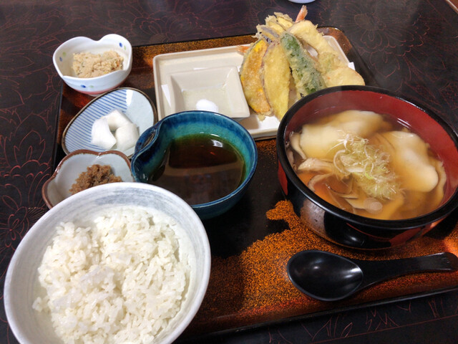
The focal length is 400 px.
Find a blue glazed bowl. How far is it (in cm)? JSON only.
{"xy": [187, 127], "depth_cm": 38.1}
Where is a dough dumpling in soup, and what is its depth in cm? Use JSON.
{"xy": [338, 132], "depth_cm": 35.8}
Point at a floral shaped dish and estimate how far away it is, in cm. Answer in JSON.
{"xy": [79, 166], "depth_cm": 36.9}
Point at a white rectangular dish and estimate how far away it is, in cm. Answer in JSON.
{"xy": [211, 61], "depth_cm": 47.8}
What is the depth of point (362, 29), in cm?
58.4
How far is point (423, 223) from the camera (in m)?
0.277
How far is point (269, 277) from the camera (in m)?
0.324
